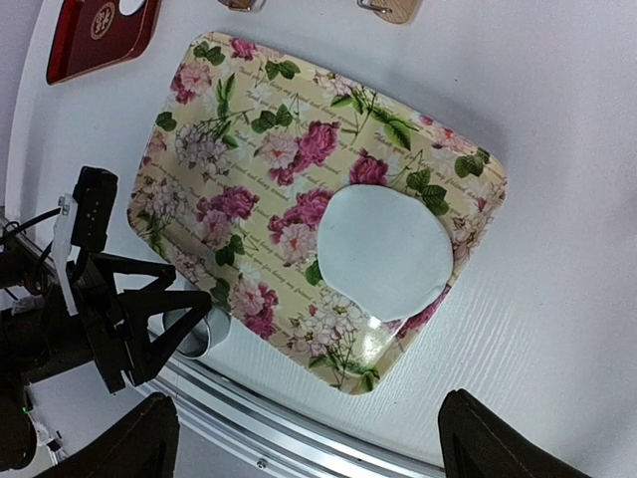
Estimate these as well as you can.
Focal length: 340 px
| forward gripper travel left to the flowered tray at x=262, y=133 | 22.6 centimetres |
| the flowered tray at x=262, y=133 sideways correction | 4.3 centimetres to the left |
| wrist frame vert delta from the tool axis to the flowered tray at x=262, y=133 | 4.4 centimetres up |
